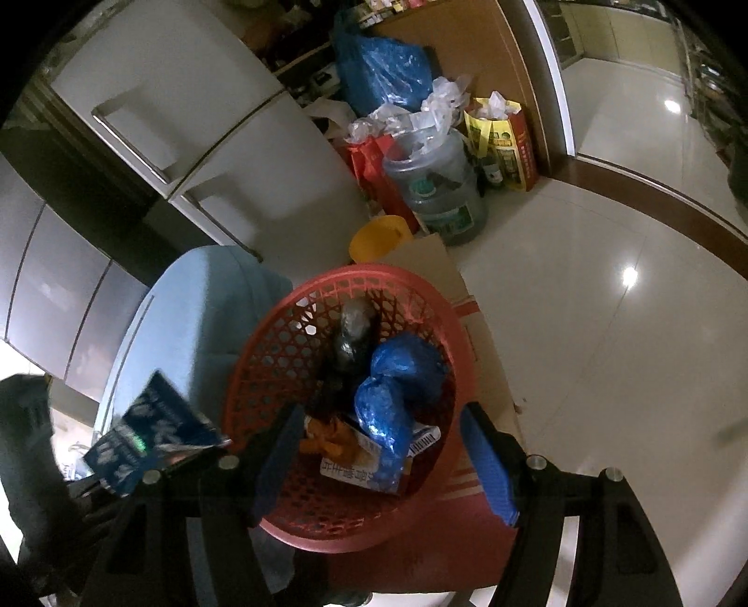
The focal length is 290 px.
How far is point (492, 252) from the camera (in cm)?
85.3
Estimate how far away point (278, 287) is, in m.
0.410
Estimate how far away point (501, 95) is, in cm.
68.6
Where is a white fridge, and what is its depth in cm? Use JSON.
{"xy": [224, 106], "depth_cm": 56.2}
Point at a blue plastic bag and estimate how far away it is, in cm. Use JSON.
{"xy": [383, 416], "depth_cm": 20.6}
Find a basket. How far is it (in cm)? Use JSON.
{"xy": [320, 515], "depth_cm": 20.0}
